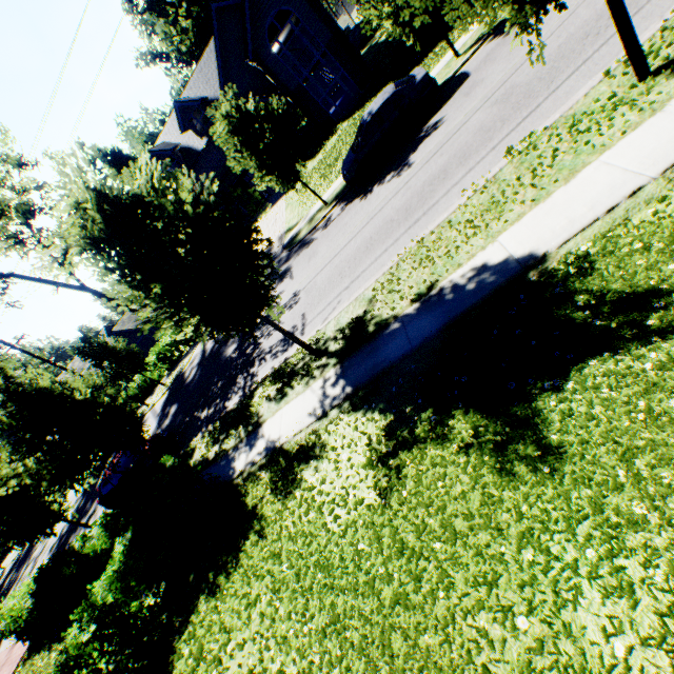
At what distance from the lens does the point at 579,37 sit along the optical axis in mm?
7781

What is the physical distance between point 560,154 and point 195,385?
17.9 metres

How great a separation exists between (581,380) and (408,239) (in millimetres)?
6117

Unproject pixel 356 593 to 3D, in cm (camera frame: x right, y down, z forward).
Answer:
(23, 309, 406)

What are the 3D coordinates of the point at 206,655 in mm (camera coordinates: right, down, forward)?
(-2097, 5136, 5434)

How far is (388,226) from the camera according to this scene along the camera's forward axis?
10.2m

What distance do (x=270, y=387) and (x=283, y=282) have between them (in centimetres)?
707

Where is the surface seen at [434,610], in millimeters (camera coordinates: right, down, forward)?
(968, 2715, 3348)

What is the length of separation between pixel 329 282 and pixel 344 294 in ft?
5.41

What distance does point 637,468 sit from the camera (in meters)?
2.78

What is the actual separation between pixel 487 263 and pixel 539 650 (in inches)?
200

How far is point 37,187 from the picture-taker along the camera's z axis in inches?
1038

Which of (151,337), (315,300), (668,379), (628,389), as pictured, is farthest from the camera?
(151,337)

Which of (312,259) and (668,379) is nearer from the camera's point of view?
(668,379)

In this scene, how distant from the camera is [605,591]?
2.45 m

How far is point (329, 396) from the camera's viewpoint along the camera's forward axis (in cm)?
746

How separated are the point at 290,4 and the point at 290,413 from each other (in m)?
25.5

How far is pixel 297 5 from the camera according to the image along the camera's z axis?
20.7 m

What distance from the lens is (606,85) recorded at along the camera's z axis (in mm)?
6039

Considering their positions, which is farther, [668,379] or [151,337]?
[151,337]

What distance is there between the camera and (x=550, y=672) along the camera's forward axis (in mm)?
2488

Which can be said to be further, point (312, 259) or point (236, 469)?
point (312, 259)

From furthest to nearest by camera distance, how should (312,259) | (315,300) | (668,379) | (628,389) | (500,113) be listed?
(312,259) → (315,300) → (500,113) → (628,389) → (668,379)
